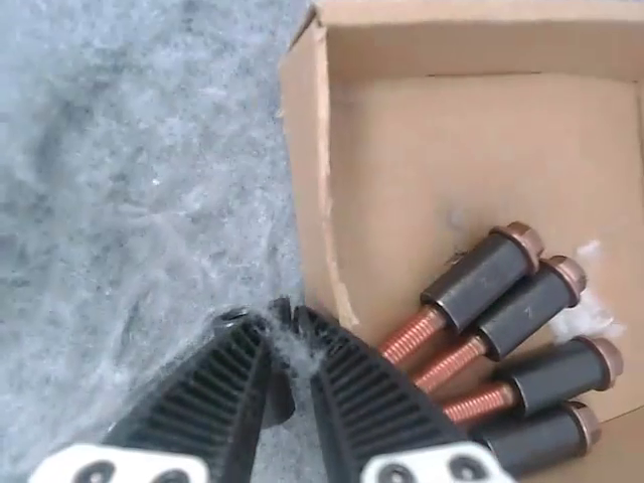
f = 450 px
Please verify whether the lens is less than 0.3 m from pixel <587, 102>. Yes or no?
Yes.
How far is pixel <277, 333> located from pixel <270, 280>, in m? Roughly is fine.
0.04
how far away is the open cardboard box @ <403, 151> from pixel <288, 157>
Use m. Roughly is fine.
0.04
What's the depth to pixel <270, 280>, in m? Roughly is fine.
0.15
